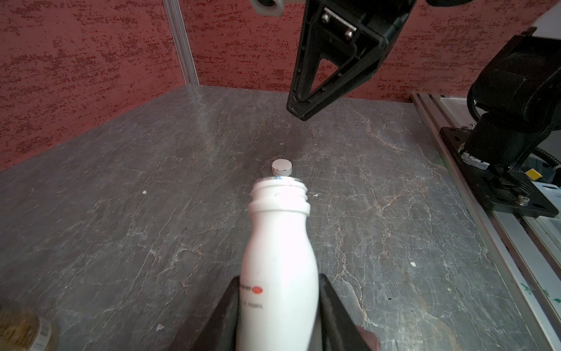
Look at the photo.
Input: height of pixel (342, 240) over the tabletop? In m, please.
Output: 0.000
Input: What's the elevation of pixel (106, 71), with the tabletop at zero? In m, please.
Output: 0.088
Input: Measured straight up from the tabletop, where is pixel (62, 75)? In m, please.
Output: 0.100
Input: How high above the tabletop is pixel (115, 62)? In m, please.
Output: 0.099
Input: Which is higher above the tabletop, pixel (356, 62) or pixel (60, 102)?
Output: pixel (356, 62)
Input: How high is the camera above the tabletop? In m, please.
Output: 0.194
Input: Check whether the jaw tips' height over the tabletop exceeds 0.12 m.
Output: no
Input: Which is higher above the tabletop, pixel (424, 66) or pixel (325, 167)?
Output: pixel (424, 66)
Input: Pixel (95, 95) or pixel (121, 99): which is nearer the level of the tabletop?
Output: pixel (121, 99)
